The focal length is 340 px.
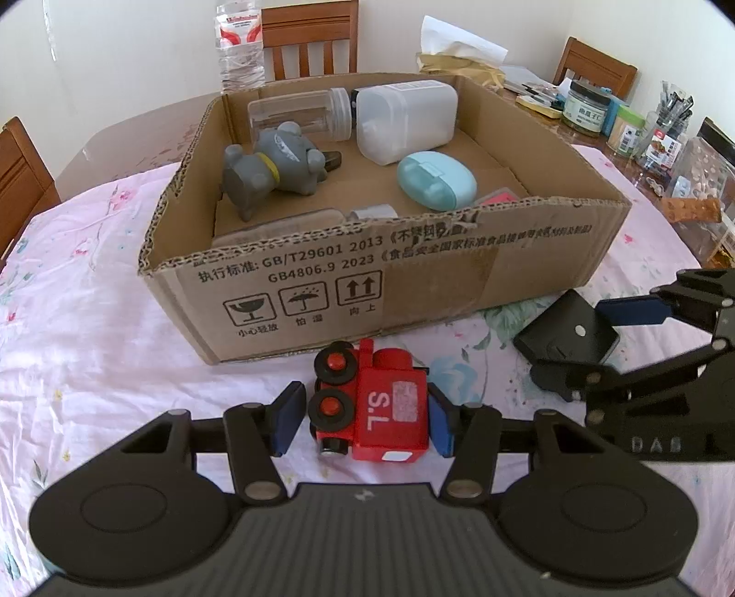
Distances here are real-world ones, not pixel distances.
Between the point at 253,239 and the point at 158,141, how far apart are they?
363mm

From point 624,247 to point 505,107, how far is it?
165mm

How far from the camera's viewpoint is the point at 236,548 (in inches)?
1.66

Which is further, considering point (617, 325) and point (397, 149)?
point (397, 149)

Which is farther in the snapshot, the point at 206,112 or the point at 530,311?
the point at 206,112

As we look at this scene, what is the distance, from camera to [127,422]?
146 millimetres

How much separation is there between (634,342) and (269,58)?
1210 millimetres

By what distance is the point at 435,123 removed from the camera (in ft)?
0.845

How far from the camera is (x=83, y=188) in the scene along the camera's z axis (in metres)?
0.304

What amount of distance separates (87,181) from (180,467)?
1.497ft

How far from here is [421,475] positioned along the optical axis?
14.1 centimetres

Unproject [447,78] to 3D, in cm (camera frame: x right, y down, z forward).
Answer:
(8.9, -24.3, 29.4)

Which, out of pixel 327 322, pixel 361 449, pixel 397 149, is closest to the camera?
pixel 361 449

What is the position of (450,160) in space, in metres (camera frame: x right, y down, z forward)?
(0.063, -0.108, 0.226)

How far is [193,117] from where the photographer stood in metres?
0.402

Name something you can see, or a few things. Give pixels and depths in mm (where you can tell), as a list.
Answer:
- cardboard box [413,294]: 160 mm
- clear jar [299,115]
- white container [404,117]: 235 mm
- floral tablecloth [92,331]: 176 mm
- water bottle [239,46]
- grey plush toy [271,166]: 198 mm

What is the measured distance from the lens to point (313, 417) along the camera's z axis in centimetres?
12.6

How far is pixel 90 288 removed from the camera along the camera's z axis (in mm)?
199
